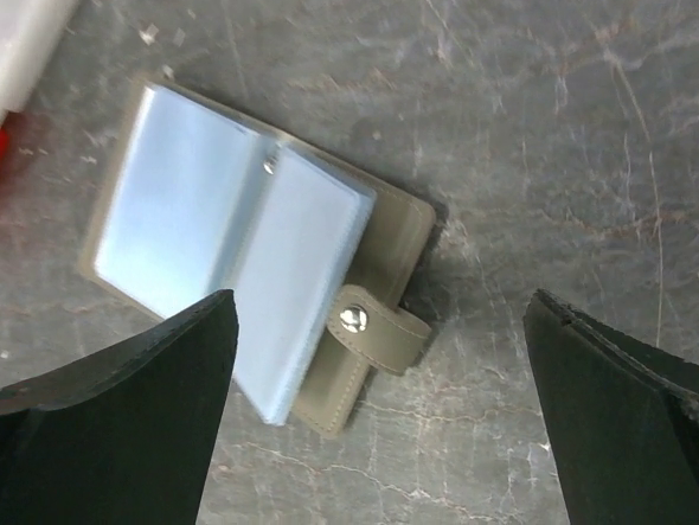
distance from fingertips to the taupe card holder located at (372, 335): 3.4 centimeters
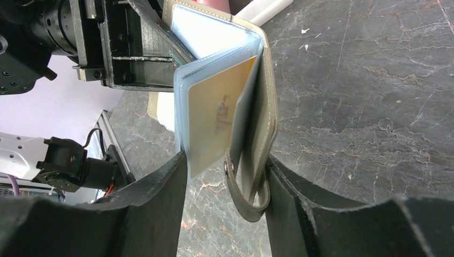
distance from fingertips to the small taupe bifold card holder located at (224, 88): 4.6 centimeters
